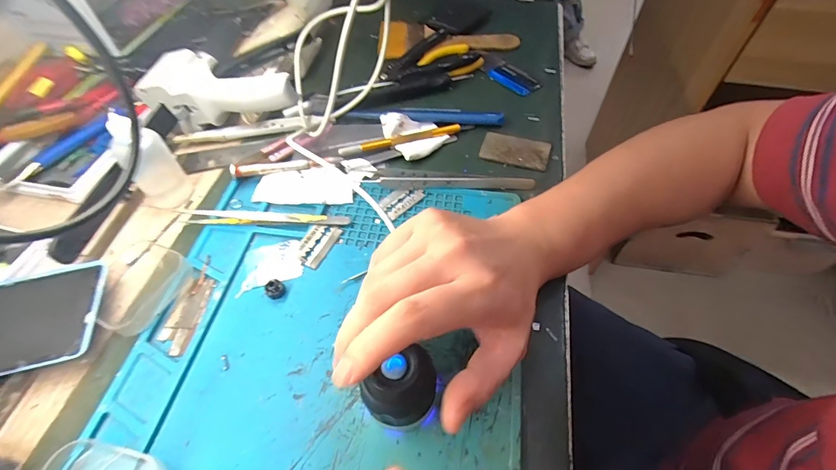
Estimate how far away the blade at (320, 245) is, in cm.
30.7
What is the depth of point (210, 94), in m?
0.34
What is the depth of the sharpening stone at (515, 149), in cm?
36.5
